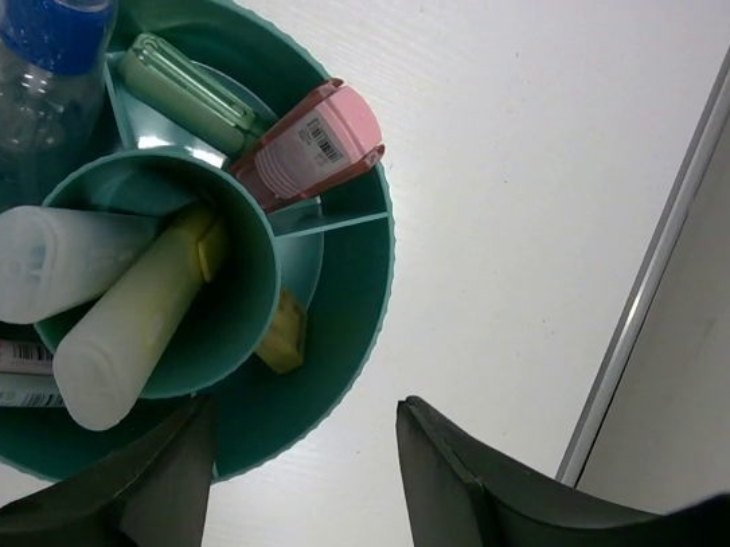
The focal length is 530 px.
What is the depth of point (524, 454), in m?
0.335
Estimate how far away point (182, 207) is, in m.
0.202
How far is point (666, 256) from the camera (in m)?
0.365
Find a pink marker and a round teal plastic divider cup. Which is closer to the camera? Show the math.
Pink marker: at (326, 141), depth: about 14.2 cm
Round teal plastic divider cup: at (223, 328), depth: about 16.7 cm
Compare the depths: 14.2 < 16.7
Answer: pink marker
